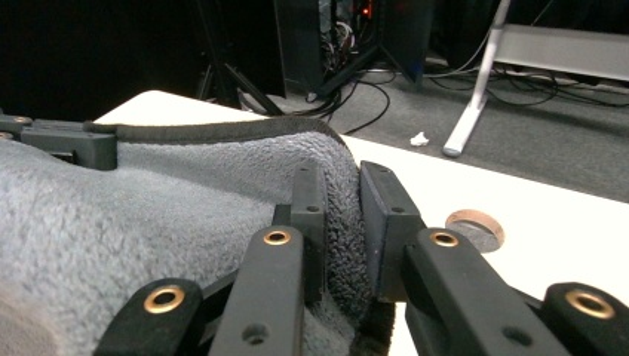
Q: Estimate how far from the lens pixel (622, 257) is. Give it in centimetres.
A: 26 centimetres.
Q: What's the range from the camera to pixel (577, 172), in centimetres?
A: 115 centimetres.
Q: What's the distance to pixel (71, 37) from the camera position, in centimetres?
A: 96 centimetres.
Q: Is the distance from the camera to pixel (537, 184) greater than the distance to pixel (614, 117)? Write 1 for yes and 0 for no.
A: 0
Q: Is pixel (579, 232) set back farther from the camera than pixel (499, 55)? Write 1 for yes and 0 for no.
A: 0
